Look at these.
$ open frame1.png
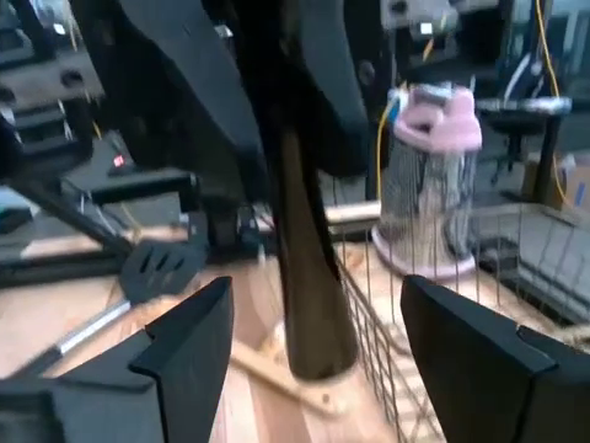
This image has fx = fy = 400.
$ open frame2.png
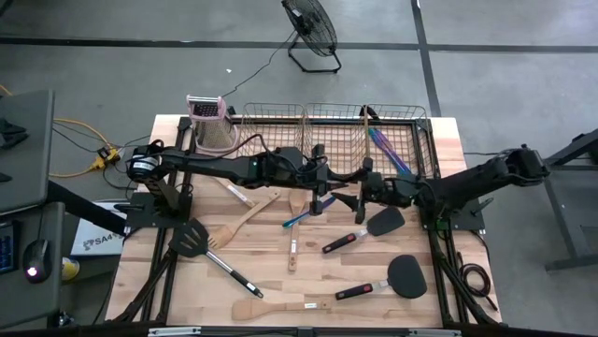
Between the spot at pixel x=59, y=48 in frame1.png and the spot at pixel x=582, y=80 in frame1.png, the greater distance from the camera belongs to the spot at pixel x=582, y=80 in frame1.png.
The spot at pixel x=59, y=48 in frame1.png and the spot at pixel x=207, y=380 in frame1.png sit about 10.3 cm from each other.
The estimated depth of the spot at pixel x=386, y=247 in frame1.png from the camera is 60.3 cm.
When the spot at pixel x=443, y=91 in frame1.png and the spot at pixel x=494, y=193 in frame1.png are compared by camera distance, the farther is the spot at pixel x=494, y=193 in frame1.png.
